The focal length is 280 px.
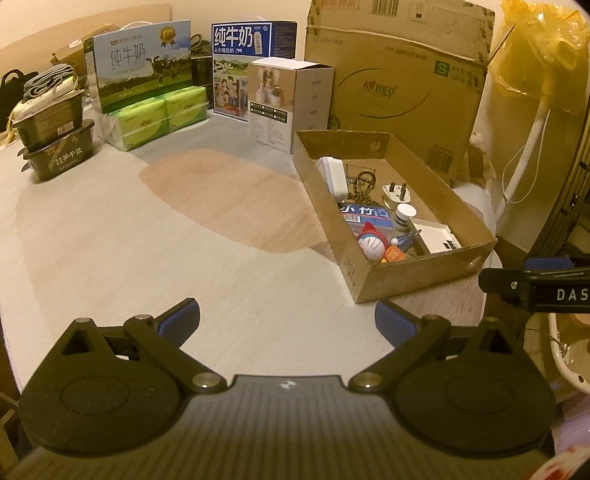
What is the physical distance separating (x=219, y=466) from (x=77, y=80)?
1420 millimetres

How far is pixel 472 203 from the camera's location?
1.533 ft

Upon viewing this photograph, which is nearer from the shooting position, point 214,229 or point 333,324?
point 333,324

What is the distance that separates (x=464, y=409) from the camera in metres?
0.042

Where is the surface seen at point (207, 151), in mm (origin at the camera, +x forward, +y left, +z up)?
(546, 170, 173)

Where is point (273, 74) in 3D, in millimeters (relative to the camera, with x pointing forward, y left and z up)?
(468, 27, 306)

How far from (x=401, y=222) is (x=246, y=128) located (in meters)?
0.454

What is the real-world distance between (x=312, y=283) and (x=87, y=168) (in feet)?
1.833

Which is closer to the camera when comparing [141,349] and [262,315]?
[141,349]

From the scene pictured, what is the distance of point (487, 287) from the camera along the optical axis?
0.165 meters

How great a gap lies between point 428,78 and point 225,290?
1.646ft

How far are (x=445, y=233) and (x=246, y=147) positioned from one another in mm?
428

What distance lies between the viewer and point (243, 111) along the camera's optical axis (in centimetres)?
67.1

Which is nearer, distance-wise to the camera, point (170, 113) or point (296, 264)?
point (296, 264)

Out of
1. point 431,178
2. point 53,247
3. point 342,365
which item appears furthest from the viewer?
point 431,178

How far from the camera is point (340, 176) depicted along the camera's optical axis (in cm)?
45.1

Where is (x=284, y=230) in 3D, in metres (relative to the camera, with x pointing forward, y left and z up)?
(0.377, 0.005, 0.004)

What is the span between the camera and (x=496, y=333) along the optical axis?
2.78 inches

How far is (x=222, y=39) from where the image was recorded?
573mm

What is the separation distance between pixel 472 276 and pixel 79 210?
25.32 inches

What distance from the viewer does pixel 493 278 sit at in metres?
0.161

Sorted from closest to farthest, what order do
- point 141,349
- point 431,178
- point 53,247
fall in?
point 141,349 < point 53,247 < point 431,178

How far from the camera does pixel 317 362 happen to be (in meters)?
0.243
